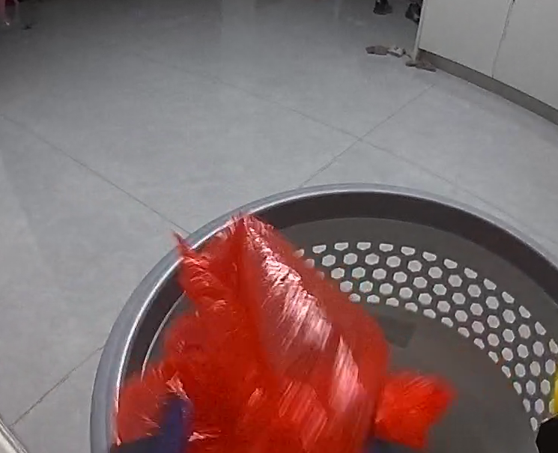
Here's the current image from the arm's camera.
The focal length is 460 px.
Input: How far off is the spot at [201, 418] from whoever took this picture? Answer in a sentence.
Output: The distance from the camera to the spot at [201, 418] comes out to 111 millimetres.
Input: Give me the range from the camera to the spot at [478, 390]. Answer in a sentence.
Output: The spot at [478, 390] lies at roughly 292 millimetres from the camera.
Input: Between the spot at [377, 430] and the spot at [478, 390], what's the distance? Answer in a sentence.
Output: Measured in 3D, the distance from the spot at [377, 430] to the spot at [478, 390] is 231 millimetres.
